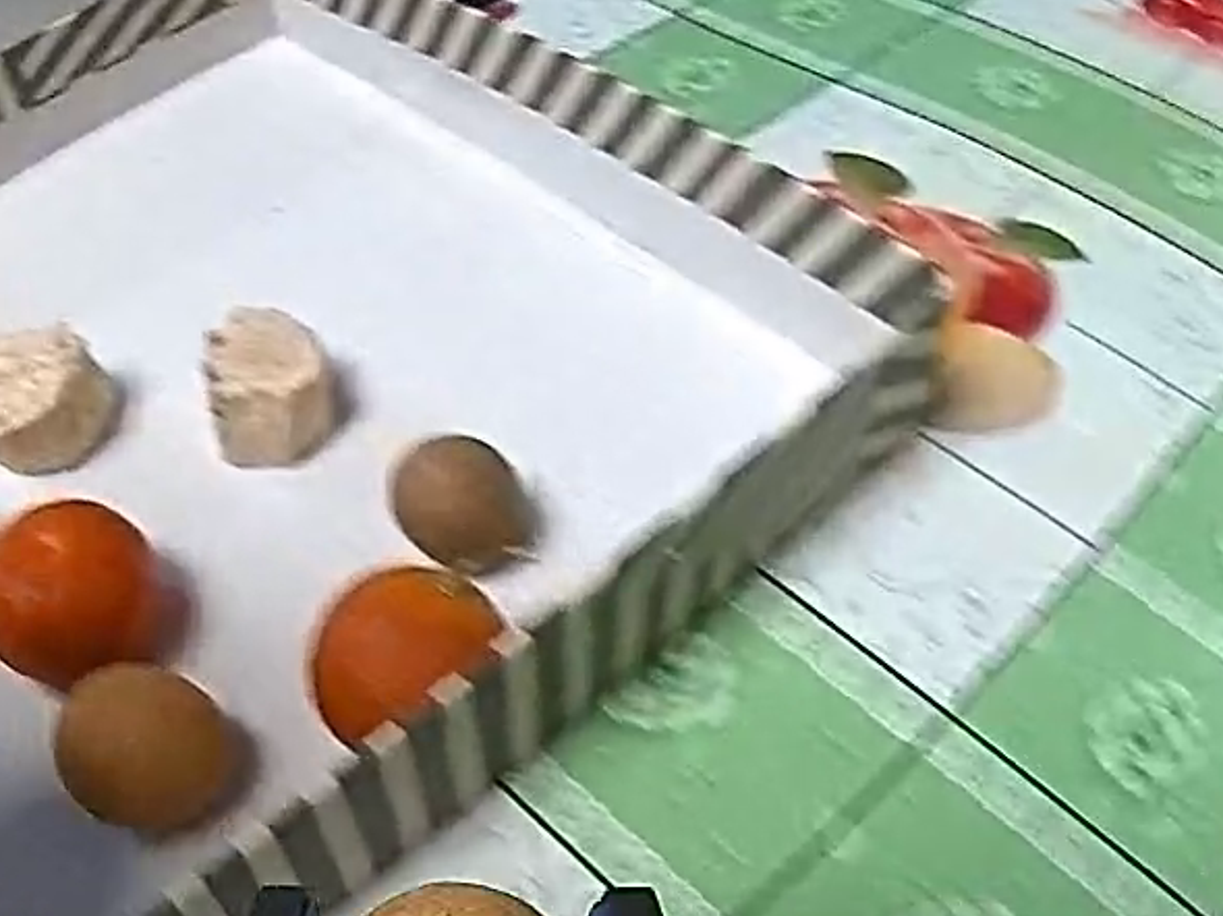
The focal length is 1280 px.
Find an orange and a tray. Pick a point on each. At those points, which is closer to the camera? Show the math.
Orange: at (413, 624), depth ~ 18.7 cm
Tray: at (517, 251), depth ~ 27.4 cm
Comparison: 18.7 < 27.4
Closer to the camera: orange
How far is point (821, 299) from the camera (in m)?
0.231
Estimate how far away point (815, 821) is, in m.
0.190
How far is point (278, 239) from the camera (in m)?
0.289
